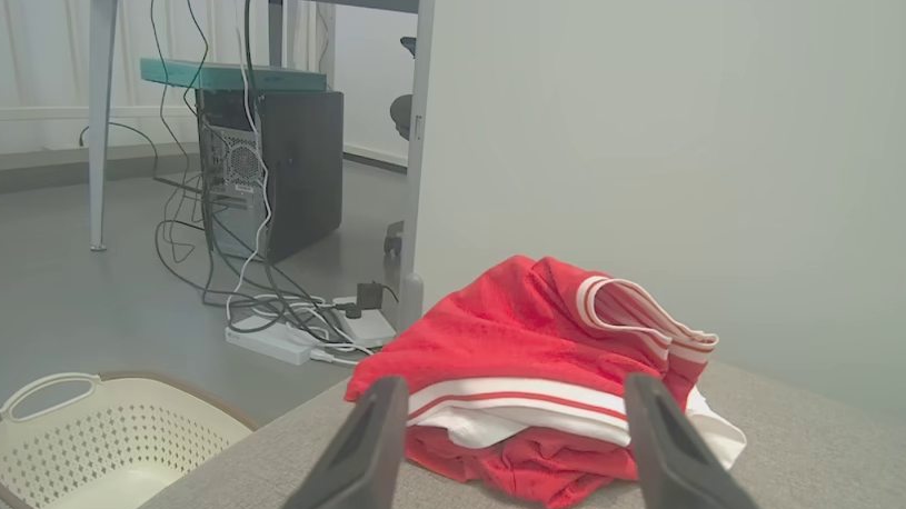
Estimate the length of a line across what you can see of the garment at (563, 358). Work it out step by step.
Actual size ≈ 12.5 cm
Endpoints: (522, 497), (590, 271)
Size in the image = sqrt((590 - 522)^2 + (497 - 271)^2) = 236 px
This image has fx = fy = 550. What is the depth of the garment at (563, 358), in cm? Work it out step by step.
Depth = focal length * actual size / size in the image = 550 * 12.5 / 236 = 29.1 cm
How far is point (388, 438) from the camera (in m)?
0.090
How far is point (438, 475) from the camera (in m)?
0.316
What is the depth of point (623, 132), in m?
0.756
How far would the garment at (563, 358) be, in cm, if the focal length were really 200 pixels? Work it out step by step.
Depth = focal length * actual size / size in the image = 200 * 12.5 / 236 = 10.6 cm
